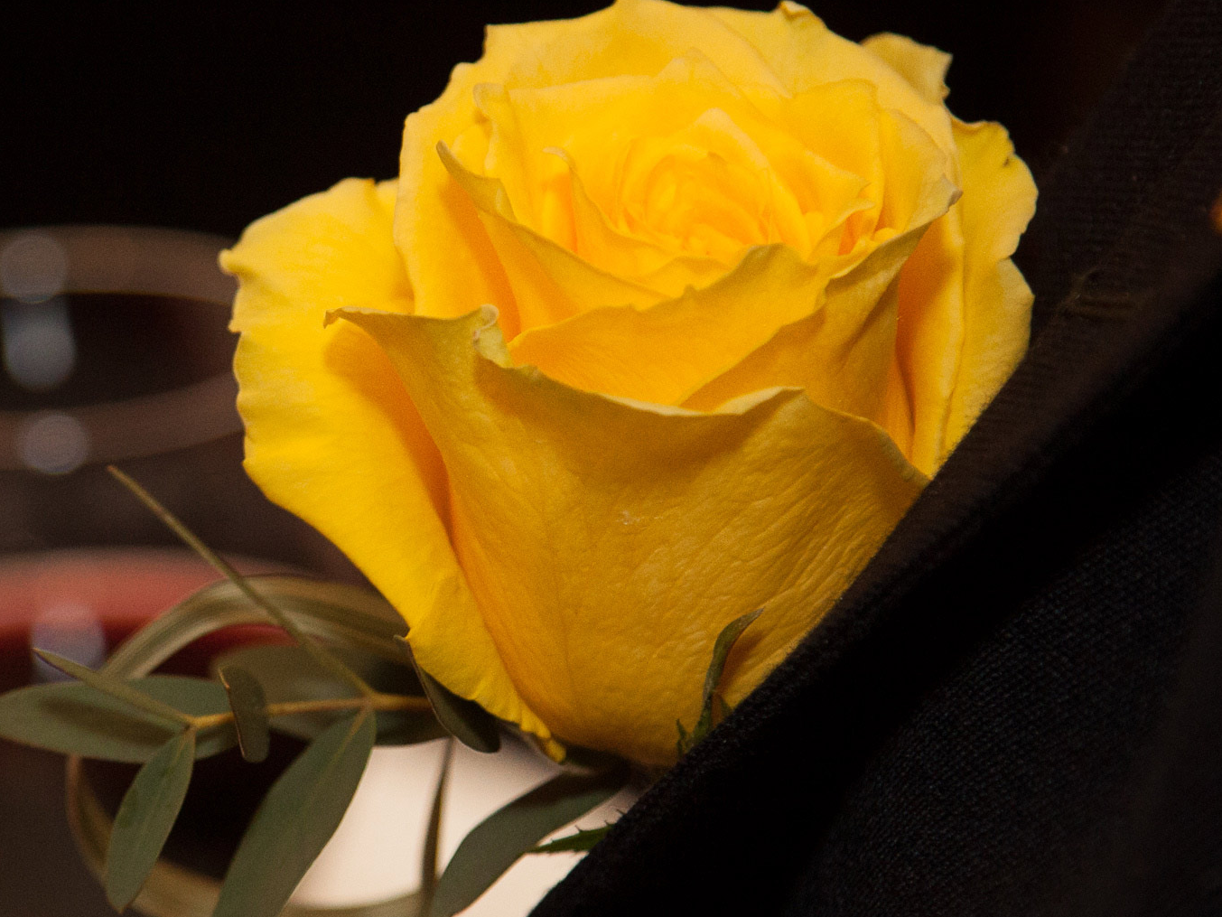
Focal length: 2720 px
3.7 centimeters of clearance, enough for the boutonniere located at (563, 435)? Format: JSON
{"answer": false}
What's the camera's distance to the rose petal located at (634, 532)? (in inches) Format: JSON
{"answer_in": 7.8}
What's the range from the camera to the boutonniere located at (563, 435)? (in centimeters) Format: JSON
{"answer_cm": 19.4}
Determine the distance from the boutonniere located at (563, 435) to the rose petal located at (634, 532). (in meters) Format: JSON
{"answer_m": 0.010}
